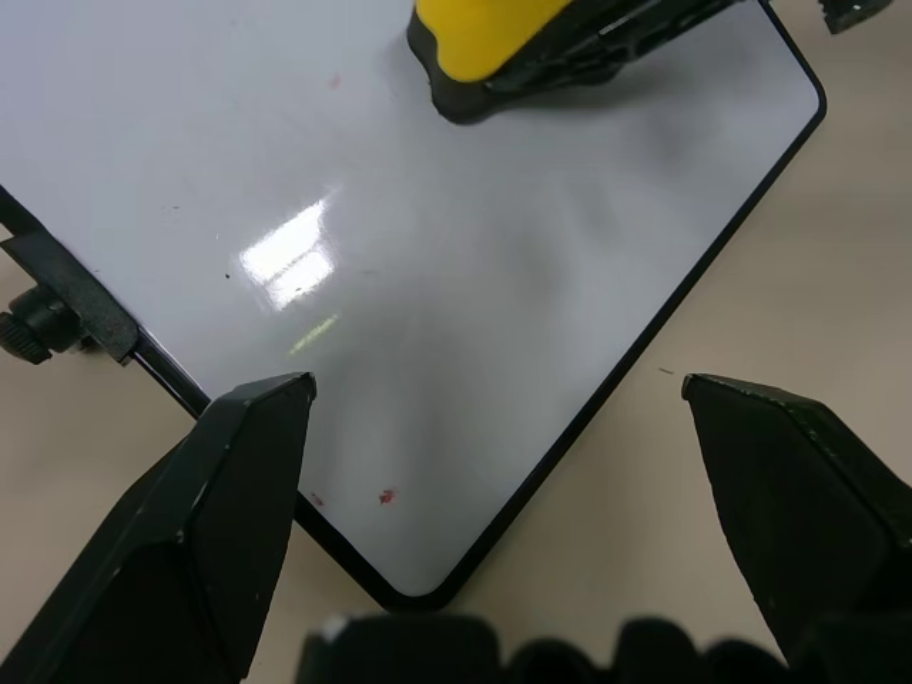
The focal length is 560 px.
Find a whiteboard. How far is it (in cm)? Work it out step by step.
Location: (428, 270)
Edge pixels: (412, 54), (412, 599)
Apparent span = 599 - 54 = 545 px
Actual span ≈ 14.2 cm
Distance = focal length × actual span / apparent span = 560 × 14.2 / 545 = 14.6 cm
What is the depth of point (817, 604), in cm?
6.8
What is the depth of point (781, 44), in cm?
21.8
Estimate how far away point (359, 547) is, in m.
0.128
